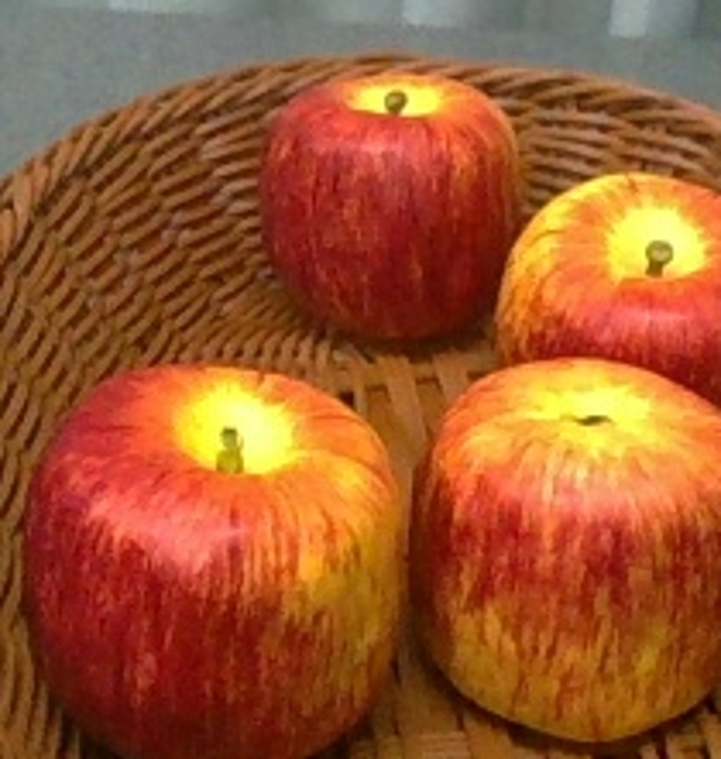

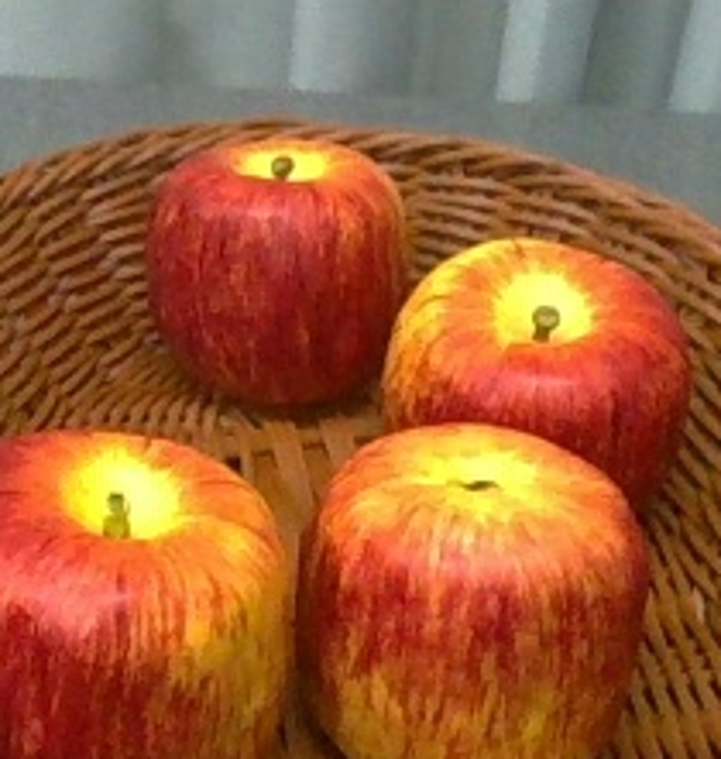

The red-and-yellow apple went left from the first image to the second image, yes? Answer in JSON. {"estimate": "yes"}
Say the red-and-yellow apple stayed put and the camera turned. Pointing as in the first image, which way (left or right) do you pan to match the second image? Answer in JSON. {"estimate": "right"}
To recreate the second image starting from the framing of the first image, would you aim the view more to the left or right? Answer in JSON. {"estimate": "right"}
